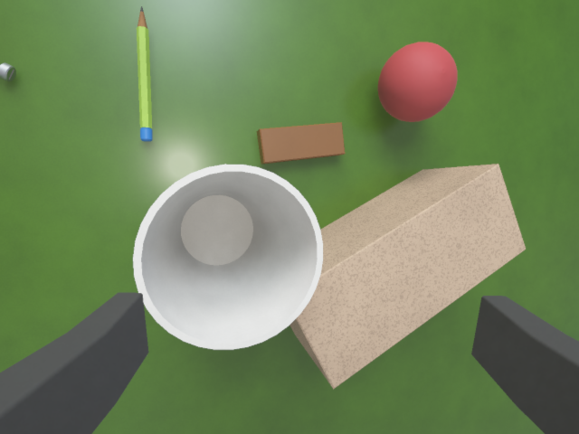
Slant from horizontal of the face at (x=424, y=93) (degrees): 38
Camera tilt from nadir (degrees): 18
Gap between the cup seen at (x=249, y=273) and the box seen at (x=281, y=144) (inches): 1
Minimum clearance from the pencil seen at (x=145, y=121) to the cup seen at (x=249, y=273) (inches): 2
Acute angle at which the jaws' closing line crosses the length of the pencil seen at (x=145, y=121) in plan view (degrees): 89
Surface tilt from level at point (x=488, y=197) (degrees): 0
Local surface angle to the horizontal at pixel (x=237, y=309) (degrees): 83
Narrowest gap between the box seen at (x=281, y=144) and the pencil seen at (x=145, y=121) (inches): 3
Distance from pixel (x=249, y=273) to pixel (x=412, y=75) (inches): 7
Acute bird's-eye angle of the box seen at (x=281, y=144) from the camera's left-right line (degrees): 8
